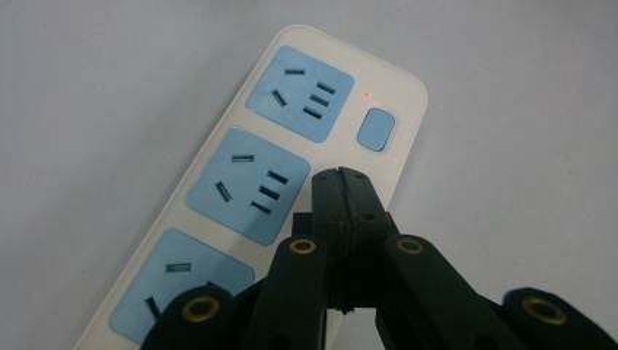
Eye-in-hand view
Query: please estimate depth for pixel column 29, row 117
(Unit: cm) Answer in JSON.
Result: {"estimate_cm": 14.2}
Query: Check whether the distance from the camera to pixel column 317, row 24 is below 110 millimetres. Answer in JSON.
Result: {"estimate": false}
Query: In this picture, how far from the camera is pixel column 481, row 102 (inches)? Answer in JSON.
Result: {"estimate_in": 6.5}
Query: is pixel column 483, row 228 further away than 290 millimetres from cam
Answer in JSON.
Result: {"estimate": false}
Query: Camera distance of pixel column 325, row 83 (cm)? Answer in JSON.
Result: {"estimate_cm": 12.7}
